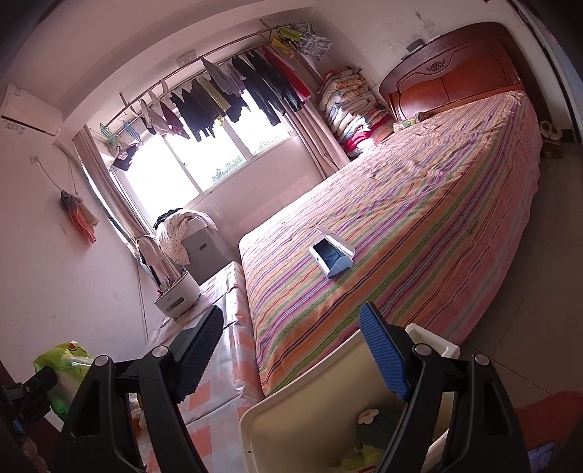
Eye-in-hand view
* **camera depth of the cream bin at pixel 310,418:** 22 centimetres.
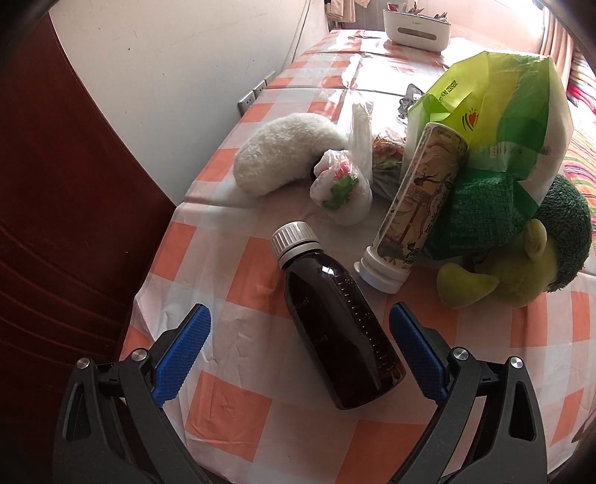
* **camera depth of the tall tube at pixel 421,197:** 11 centimetres.
